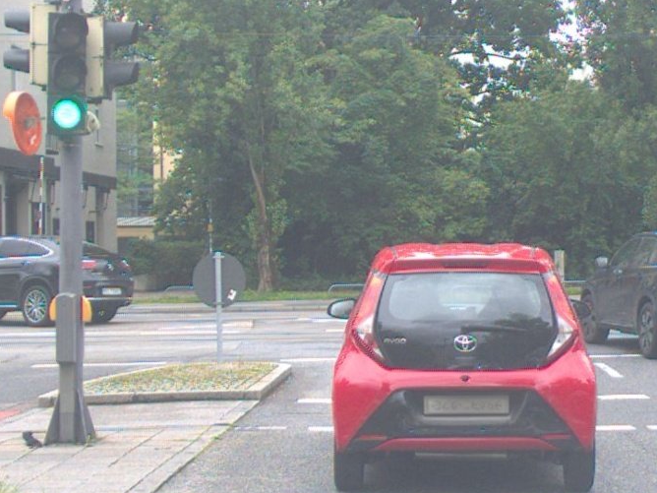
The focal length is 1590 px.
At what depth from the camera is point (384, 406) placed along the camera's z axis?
29.7 ft

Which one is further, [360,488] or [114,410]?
[114,410]

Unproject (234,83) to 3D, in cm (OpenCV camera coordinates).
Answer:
(-241, -403, 4147)

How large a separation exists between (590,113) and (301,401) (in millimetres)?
36410

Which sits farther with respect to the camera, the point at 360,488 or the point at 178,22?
the point at 178,22

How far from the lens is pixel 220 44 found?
41.3 meters

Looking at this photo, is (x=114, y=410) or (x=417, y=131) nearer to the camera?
(x=114, y=410)

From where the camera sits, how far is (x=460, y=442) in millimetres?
9022

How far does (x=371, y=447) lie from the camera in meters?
9.12

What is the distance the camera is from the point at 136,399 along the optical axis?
49.6ft

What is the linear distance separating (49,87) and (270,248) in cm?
2153

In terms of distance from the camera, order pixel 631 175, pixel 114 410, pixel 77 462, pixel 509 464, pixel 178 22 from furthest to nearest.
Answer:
pixel 631 175 > pixel 178 22 > pixel 114 410 > pixel 77 462 > pixel 509 464

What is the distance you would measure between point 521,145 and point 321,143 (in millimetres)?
6601

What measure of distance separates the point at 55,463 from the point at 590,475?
4.18 m

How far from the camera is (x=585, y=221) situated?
49336 millimetres

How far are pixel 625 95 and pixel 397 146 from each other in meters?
9.41

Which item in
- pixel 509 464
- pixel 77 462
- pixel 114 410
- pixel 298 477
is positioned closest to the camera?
pixel 509 464

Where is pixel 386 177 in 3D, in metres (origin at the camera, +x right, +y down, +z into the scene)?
(1.79, -2.04, 49.37)

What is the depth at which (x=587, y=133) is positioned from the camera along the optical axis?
1905 inches

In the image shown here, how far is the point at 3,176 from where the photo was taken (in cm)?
5322

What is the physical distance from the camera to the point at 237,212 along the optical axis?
4988 cm

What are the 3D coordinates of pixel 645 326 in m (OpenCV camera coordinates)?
(4.01, 0.97, 19.87)

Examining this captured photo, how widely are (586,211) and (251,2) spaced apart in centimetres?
1412
